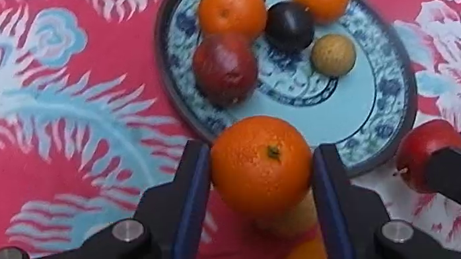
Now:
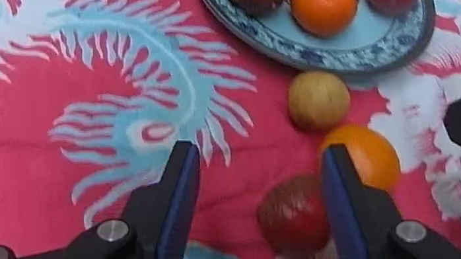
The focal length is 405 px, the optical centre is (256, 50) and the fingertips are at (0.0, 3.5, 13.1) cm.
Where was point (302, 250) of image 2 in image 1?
out of view
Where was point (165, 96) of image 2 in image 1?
[125, 196]
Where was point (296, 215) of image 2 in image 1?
out of view
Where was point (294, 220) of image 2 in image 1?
out of view
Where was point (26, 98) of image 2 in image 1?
out of view
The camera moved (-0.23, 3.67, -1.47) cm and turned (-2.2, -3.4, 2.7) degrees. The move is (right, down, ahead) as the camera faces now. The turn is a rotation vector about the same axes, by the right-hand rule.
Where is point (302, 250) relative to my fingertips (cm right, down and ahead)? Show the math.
Same point in image 1: out of view, so can't triangulate
Estimated depth: about 12.9 cm
Right of the camera: about 1.6 cm
Down from the camera: about 7.0 cm
From the fingertips = (right, down, depth) - fingertips = (1.6, 7.0, 12.9) - (0.0, 3.5, 13.1) = (1.6, 3.5, -0.2) cm
Between the fingers? no
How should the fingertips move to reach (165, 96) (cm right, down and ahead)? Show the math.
Same point in image 1: (125, 196)
Lens distortion: too large to triangulate
Estimated depth: about 17.2 cm
Right of the camera = (x - centre x) * depth / focal length = (165 - 256) * 17.2 / 405 = -3.9 cm
Down from the camera = (y - centre y) * depth / focal length = (96 - 50) * 17.2 / 405 = 2.0 cm
From the fingertips = (right, down, depth) - fingertips = (-3.9, 2.0, 17.2) - (0.0, 3.5, 13.1) = (-3.9, -1.5, 4.1) cm
Between the fingers? no
